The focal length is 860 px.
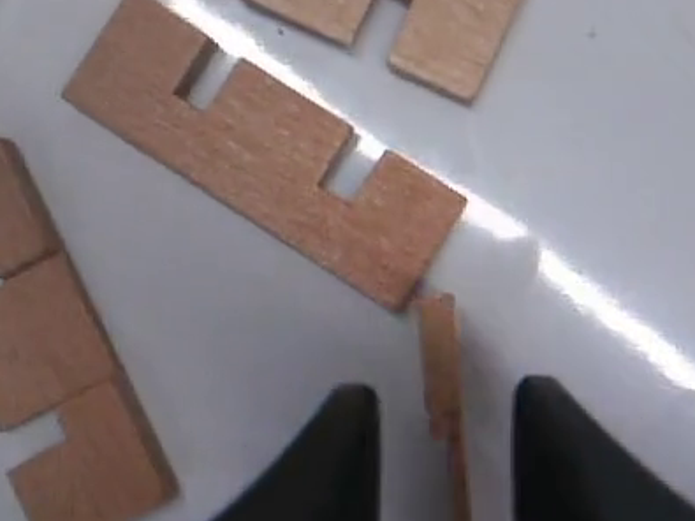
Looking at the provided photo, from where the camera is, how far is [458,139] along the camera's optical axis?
0.541 ft

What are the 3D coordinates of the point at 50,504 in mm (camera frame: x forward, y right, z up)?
(165, -54, -44)

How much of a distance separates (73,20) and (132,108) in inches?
0.87

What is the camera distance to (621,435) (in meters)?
0.160

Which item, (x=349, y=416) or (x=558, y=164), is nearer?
(x=349, y=416)

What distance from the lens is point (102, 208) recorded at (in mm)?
170

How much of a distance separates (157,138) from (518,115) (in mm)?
69

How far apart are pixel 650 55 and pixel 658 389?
0.209 ft

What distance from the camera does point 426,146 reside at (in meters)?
0.166

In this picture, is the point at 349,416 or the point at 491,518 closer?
the point at 349,416

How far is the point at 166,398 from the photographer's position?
167mm

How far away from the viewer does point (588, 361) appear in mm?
161

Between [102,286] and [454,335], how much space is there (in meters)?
0.067

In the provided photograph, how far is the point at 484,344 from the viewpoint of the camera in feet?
0.534

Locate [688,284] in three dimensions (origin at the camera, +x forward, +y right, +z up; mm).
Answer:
(159, 64, -4)

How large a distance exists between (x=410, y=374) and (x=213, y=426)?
38 mm

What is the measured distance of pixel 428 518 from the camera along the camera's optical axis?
16.2 centimetres

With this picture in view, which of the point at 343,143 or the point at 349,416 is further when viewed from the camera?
the point at 343,143

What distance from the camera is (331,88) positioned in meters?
0.168

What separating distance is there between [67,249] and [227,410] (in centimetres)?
4.3

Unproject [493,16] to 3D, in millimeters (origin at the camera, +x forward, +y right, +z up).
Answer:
(162, 28, 46)
